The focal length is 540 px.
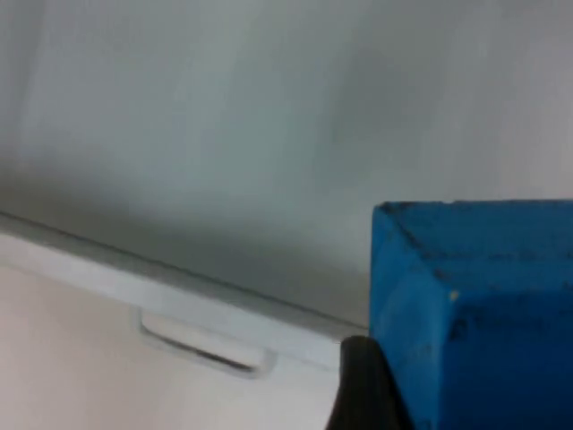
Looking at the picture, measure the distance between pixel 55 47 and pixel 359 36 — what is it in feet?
0.506

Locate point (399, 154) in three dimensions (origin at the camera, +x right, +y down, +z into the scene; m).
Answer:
(0.056, -0.037, 0.268)

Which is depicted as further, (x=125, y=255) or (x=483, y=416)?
(x=125, y=255)

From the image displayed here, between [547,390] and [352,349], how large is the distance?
0.041m

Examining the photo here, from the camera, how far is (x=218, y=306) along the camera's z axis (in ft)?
0.750

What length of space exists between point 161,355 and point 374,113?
16.0cm

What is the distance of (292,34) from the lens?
0.274 meters

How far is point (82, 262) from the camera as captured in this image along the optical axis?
0.833 feet

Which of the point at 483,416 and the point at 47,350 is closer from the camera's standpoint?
the point at 483,416

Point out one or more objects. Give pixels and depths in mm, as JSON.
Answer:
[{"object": "open drawer", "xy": [269, 134], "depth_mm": 273}, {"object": "white bar handle", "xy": [210, 348], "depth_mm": 272}, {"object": "blue block", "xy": [474, 313], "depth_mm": 72}]

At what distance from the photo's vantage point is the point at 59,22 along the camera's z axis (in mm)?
282

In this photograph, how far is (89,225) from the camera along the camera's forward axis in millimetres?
278

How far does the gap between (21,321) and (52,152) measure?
0.087 m

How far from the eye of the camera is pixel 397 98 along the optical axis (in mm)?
269

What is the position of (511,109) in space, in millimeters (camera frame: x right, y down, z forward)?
(109, -58, 265)

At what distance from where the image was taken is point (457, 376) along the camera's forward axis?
2.91 inches

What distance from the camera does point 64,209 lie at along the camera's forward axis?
0.914ft
